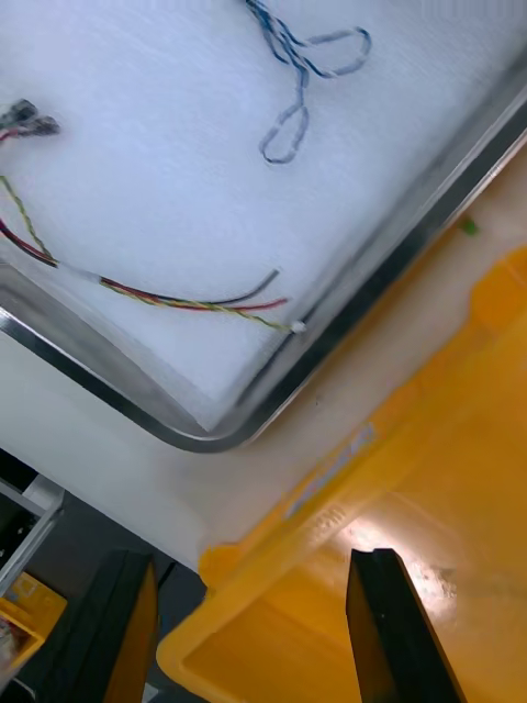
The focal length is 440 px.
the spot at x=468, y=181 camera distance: 15.7 cm
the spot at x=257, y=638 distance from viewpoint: 28.1 cm
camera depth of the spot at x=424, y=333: 21.4 cm
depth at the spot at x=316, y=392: 23.7 cm
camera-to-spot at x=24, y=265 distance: 23.0 cm
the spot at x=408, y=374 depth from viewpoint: 22.4 cm
